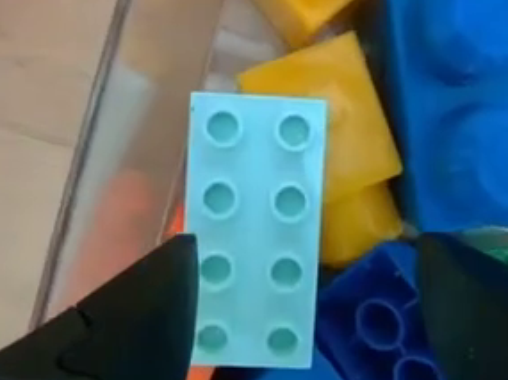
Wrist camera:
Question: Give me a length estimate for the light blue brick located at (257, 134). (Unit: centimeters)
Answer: 6.2 centimeters.

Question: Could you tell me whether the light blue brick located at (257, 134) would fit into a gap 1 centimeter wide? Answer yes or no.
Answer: No.

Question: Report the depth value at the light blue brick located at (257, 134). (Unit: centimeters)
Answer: 13.1 centimeters.

